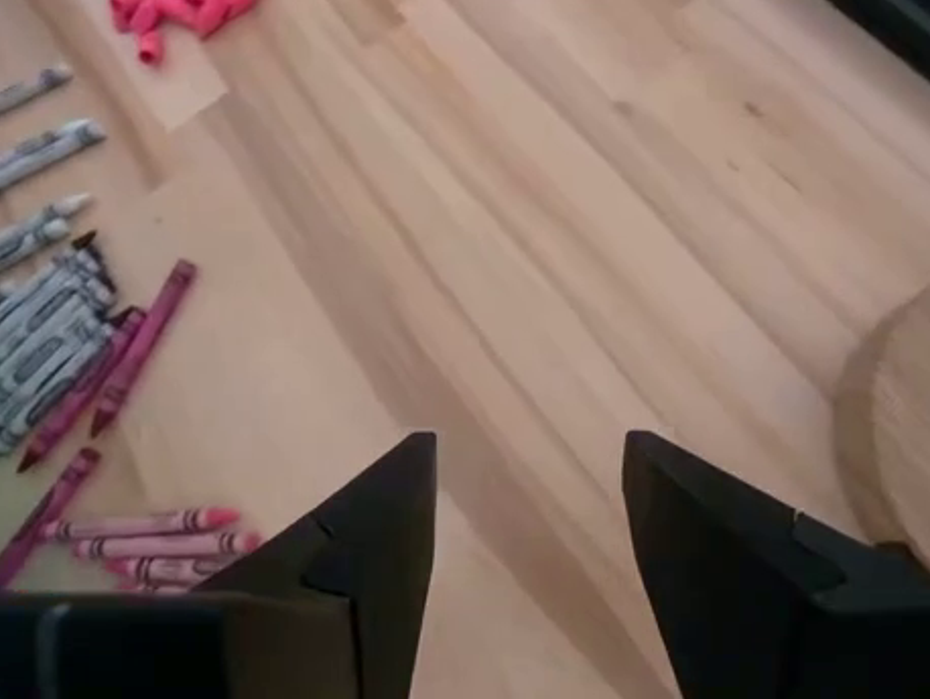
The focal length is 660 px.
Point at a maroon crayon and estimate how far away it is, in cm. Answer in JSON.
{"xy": [165, 305], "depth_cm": 31.3}
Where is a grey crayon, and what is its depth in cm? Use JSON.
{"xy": [21, 92], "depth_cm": 37.4}
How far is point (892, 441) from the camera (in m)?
0.218
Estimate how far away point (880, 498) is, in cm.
22.0
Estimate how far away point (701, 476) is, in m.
0.087
